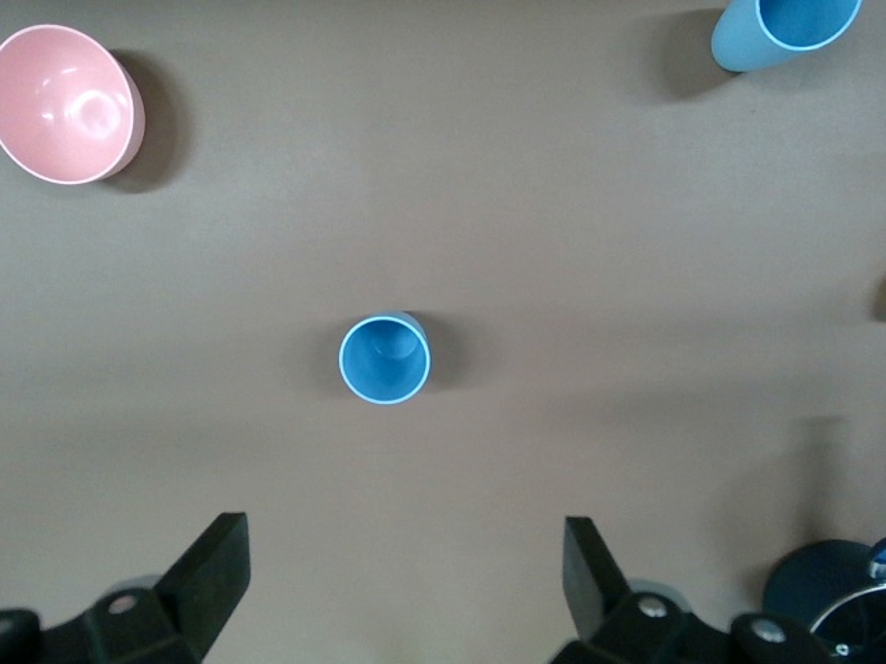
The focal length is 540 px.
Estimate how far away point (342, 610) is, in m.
0.635
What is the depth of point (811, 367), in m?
0.557
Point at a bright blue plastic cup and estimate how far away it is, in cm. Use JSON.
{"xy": [757, 33], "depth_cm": 41.8}
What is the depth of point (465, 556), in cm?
61.5
